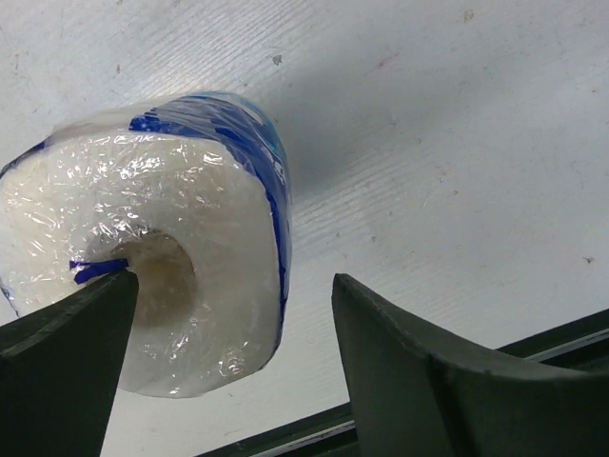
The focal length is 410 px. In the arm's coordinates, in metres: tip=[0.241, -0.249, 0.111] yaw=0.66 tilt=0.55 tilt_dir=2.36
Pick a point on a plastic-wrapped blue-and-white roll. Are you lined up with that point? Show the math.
Plastic-wrapped blue-and-white roll: at (148, 194)
Going straight down, the gripper lands at: (231, 280)
Offset right in the image ≈ -0.023 m
Offset up in the image ≈ 0.036 m
Image right, in the arm's axes = (cos(yaw), sin(yaw)) = (cos(0.66), sin(0.66)) = (0.790, 0.613)
Image up, in the arm's axes = (-sin(yaw), cos(yaw)) = (-0.613, 0.790)
Move = offset right × image right + offset up × image up = -0.023 × (0.790, 0.613) + 0.036 × (-0.613, 0.790) = (-0.040, 0.014) m
Target = tip + move = (0.241, -0.249) + (-0.040, 0.014) = (0.201, -0.235) m
Distance to move = √((-0.040)² + 0.014²) = 0.042 m
Lined up (within 0.02 m)? 0.042 ≥ 0.02, so no
